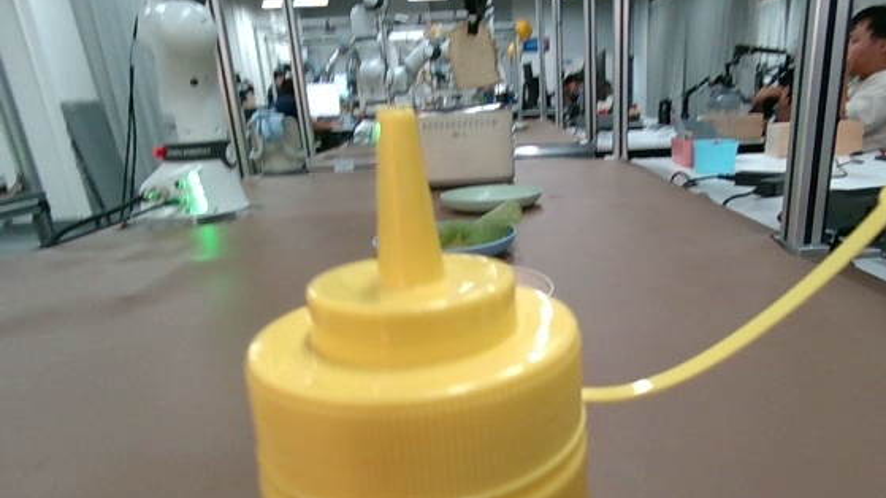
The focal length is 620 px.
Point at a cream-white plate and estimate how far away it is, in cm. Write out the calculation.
Pixel: (477, 200)
Edge pixels: (443, 202), (539, 195)
Size in pixels = √((539 - 443)² + (202 - 195)²) = 96 px
Real size ≈ 18.0 cm
Depth = focal length · real size / size in pixels = 620 · 18.0 / 96 = 116.2 cm
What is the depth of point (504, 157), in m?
1.44
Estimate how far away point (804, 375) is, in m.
0.45
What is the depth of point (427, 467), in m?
0.09
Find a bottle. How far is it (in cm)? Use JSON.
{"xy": [417, 403], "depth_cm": 9.1}
